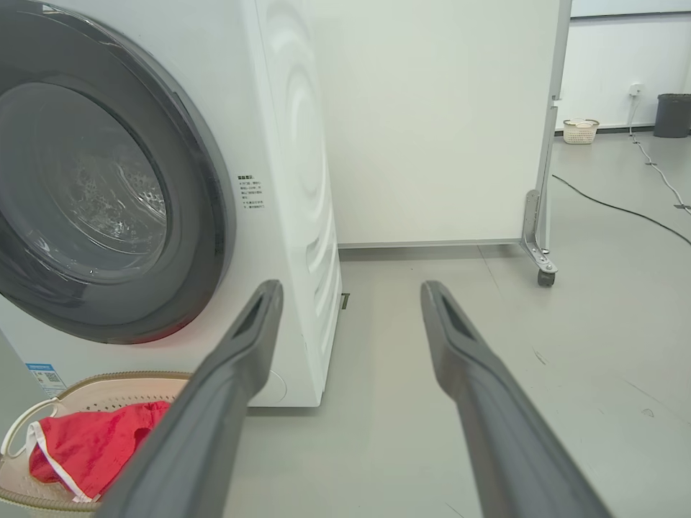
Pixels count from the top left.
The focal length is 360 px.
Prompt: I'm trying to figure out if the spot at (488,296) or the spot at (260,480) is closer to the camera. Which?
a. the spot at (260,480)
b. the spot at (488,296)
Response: a

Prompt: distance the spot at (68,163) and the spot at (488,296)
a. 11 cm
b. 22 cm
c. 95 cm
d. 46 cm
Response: c

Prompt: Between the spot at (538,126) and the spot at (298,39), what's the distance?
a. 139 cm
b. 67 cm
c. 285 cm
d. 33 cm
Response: b

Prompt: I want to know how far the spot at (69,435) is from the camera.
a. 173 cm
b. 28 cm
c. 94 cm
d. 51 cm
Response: d

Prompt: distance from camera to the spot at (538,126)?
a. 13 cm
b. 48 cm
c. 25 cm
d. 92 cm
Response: d

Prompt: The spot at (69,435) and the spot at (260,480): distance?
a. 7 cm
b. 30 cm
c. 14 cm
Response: b

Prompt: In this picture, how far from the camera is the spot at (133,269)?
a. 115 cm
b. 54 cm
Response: b

